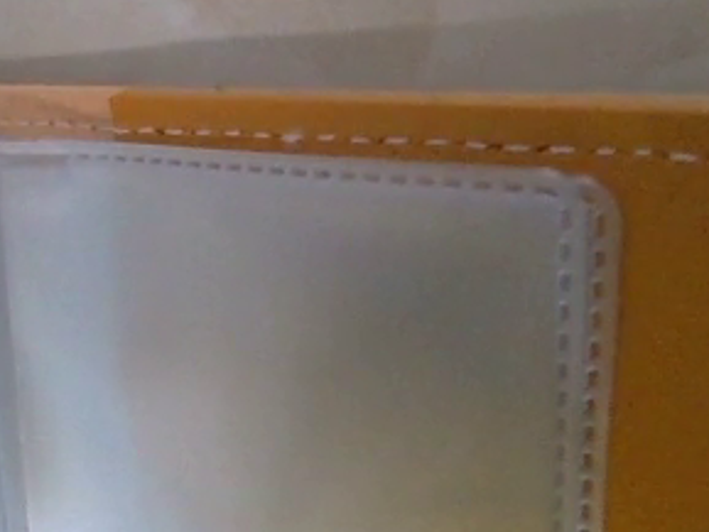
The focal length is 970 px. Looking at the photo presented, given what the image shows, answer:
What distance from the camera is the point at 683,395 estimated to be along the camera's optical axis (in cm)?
6.7

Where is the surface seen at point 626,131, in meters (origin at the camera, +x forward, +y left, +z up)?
(0.066, -0.018, 0.009)

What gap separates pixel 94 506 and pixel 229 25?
0.154 feet

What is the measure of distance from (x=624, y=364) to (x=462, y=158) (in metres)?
0.018

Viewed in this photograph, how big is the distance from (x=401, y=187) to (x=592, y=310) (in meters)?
0.016

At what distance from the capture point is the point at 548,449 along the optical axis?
71 mm

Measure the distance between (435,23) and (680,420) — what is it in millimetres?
35

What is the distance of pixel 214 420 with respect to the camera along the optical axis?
84 mm

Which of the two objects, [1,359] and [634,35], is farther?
[1,359]

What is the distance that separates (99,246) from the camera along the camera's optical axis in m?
0.085

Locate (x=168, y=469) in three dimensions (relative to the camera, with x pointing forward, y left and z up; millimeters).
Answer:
(87, 17, -19)

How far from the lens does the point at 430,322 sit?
7.3 centimetres

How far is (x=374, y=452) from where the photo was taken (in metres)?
0.078

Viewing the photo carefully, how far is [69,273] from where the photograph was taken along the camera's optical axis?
0.285ft

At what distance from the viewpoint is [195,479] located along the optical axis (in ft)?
0.282

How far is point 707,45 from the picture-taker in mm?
69

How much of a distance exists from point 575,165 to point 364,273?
0.058ft

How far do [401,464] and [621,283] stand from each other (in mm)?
23

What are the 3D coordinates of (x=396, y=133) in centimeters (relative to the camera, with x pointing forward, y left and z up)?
(7.3, -0.3, 1.0)
